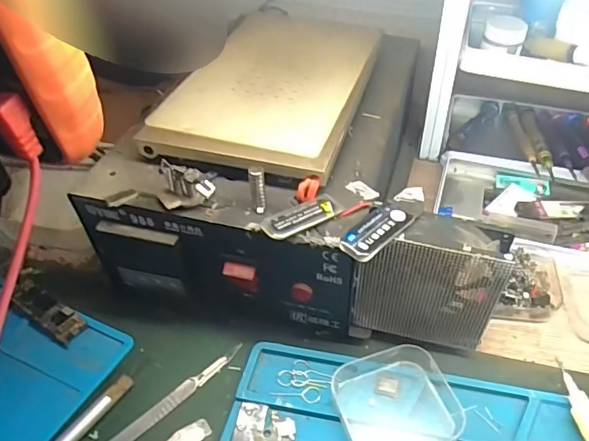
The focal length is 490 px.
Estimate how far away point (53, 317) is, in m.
0.310
